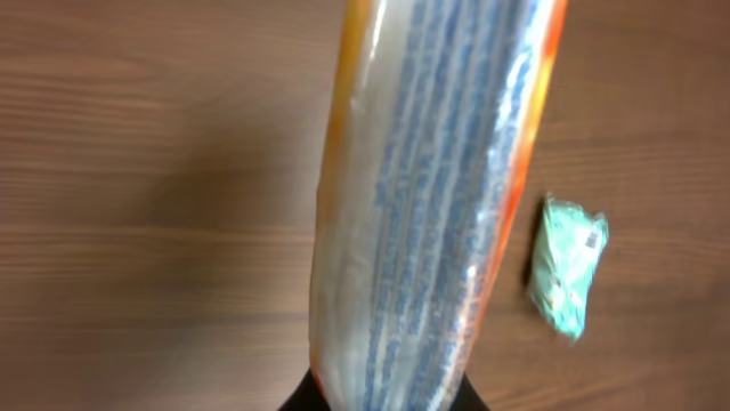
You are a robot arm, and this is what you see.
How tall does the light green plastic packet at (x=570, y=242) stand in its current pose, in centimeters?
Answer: It stands 4.0 cm high.
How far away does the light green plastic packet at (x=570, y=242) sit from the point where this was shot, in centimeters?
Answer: I'd estimate 34.4 cm.
